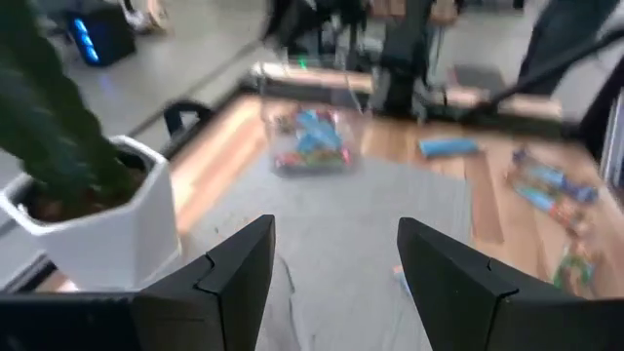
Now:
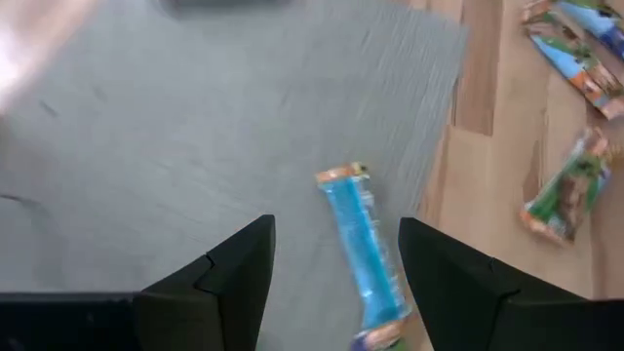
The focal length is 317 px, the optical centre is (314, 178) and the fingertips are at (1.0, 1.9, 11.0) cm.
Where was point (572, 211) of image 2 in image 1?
[575, 290]
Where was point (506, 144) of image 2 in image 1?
[516, 250]
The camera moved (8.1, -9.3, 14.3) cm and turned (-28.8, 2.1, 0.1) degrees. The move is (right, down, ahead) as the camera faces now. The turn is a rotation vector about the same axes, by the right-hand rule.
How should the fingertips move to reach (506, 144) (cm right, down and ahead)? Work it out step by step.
Same point in image 1: (516, 250)
Lens distortion: small
Corrected for the turn = (516, 250) rotated by (28.8, -2.1, -0.1) degrees = (503, 87)
Disparity in y = 87 - 144 = -57 px
Pixels from centre = 87 - 178 = -91 px
Depth = (focal length * move down - pixels from centre * move ahead) / disparity = (317 * (-9.3) - (-91) * 14.3) / (-57) = (-2948.1 - (-1301.3)) / (-57) = -1646.8 / (-57) = 28.9 cm
Right of the camera: about 17.7 cm
Down from the camera: about -3.1 cm
Offset = (right, down, depth) - fingertips = (17.7, -3.1, 28.9) - (1.0, 1.9, 11.0) = (16.7, -5.0, 17.9) cm
If I closed now, would that point be between the fingertips? no
